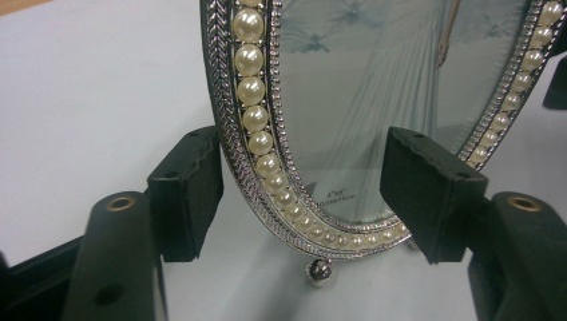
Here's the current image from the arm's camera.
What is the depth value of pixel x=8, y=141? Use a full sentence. The z-distance from the camera to pixel x=8, y=141 is 160 mm.
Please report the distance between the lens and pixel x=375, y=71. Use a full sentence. Pixel x=375, y=71 appears at a camera distance of 97 mm.
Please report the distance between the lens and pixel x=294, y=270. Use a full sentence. From the viewpoint of this photo, pixel x=294, y=270 is 133 mm away.
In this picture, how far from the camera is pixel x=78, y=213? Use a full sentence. Pixel x=78, y=213 appears at a camera distance of 138 mm.
